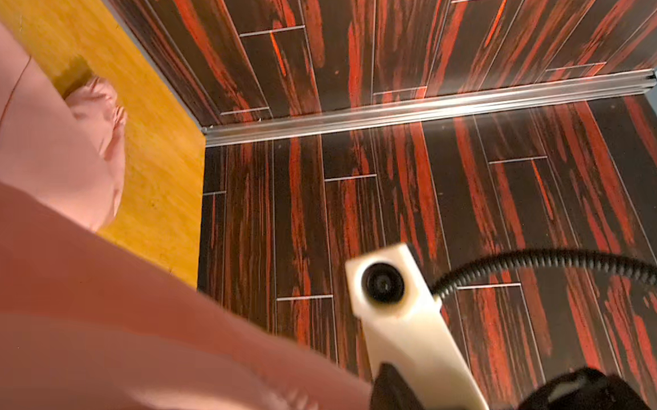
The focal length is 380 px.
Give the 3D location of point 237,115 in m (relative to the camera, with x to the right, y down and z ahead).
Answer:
(-0.205, -0.189, 0.830)

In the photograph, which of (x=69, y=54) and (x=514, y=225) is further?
(x=514, y=225)

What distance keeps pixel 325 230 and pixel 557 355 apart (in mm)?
435

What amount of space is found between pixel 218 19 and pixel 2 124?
1.209 feet

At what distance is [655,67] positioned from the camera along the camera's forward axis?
2.679ft

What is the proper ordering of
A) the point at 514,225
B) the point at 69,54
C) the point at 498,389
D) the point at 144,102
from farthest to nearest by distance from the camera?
the point at 514,225
the point at 498,389
the point at 144,102
the point at 69,54

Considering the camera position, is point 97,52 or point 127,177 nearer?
point 97,52

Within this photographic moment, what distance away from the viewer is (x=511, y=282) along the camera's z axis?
2.460 feet

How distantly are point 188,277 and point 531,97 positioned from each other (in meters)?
0.78

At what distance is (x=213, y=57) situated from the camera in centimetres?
64.7

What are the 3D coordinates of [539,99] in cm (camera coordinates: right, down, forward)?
(43.7, -21.2, 84.6)

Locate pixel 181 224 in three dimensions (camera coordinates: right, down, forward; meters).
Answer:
(-0.272, 0.033, 0.684)

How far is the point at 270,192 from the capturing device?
83.7cm

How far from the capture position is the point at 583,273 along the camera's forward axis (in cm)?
74.7

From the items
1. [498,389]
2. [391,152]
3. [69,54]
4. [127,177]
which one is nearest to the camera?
[69,54]

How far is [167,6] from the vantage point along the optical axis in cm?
53.3

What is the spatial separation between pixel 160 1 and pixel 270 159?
0.40m

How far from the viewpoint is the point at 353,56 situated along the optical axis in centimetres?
68.1

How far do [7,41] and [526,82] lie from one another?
873mm

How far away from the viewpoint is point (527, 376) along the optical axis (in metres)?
0.70

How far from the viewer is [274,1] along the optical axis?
54.5 cm

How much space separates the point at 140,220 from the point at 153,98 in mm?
198
